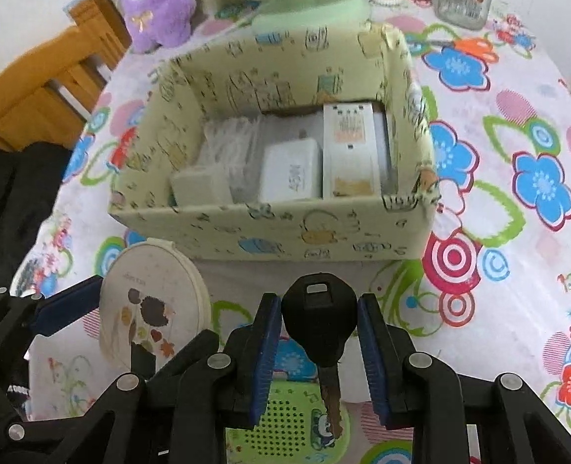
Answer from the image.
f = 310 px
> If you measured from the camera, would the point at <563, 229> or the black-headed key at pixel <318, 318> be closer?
black-headed key at pixel <318, 318>
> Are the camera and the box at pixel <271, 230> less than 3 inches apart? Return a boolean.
False
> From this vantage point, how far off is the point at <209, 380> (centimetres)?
7.2
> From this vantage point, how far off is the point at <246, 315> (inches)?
9.3
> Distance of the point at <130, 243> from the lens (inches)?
11.3
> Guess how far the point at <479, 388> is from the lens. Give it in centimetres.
6.3
